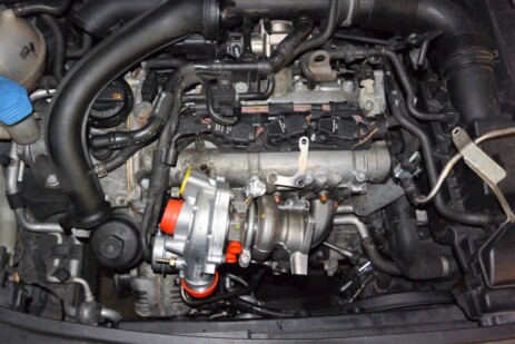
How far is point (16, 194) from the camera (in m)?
0.646
